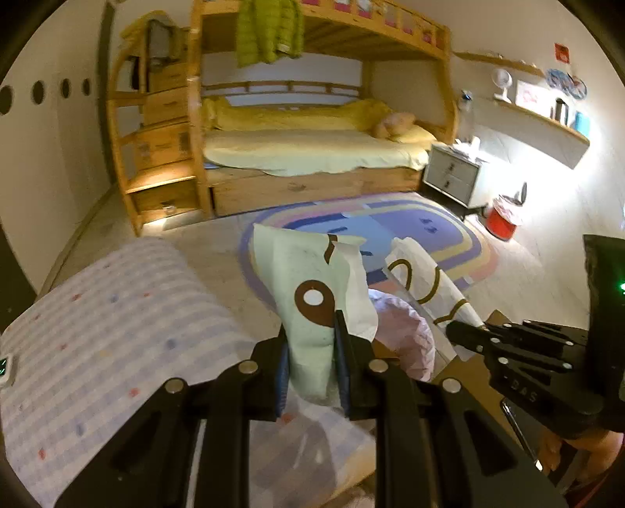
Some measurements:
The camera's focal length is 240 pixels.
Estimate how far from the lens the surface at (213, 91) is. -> Roughly 1829mm from the viewpoint.
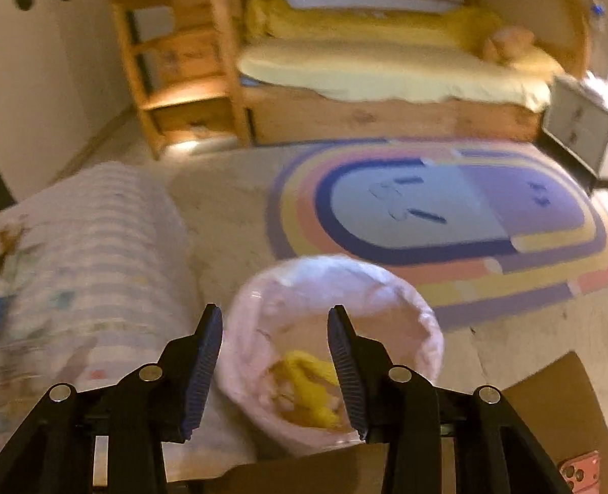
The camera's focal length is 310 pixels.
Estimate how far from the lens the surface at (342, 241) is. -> Roughly 884mm from the viewpoint.
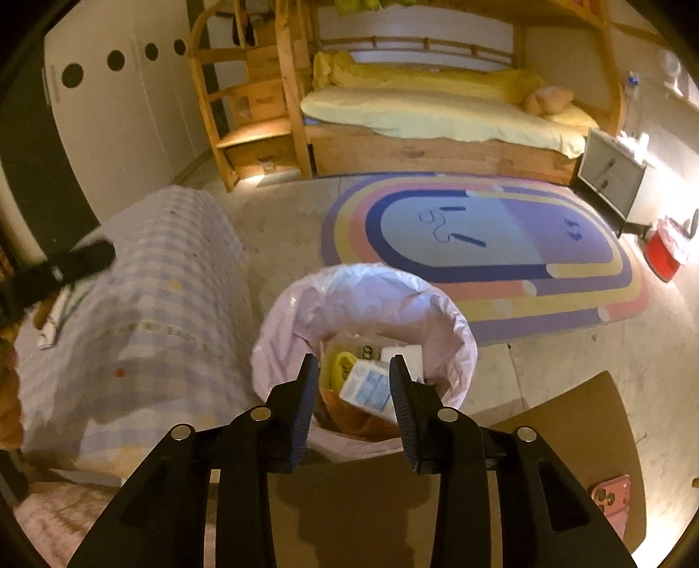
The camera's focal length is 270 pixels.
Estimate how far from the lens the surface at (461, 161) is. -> Roughly 1126mm from the viewpoint.
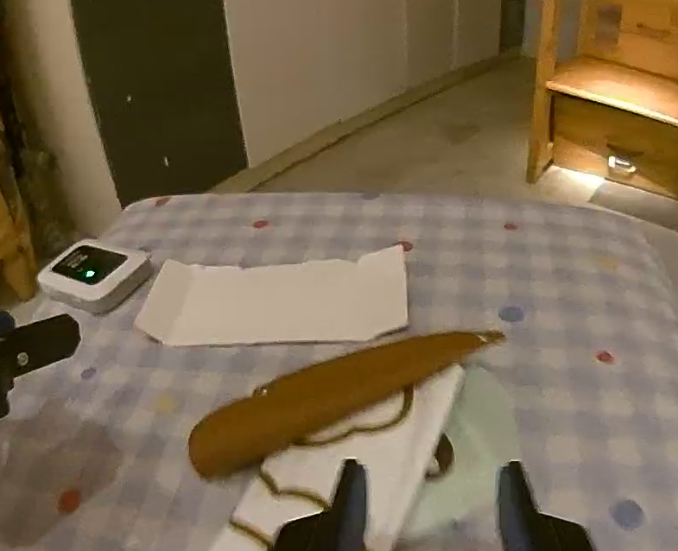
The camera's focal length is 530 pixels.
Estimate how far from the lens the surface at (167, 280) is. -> Roughly 352mm from the viewpoint.
